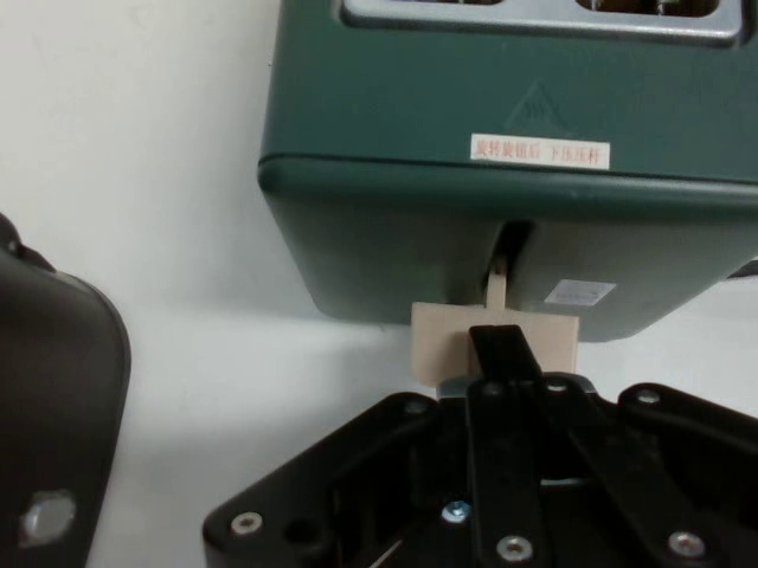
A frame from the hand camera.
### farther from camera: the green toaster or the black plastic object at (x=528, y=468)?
green toaster

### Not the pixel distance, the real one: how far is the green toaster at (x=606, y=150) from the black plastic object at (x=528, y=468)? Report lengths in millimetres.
79

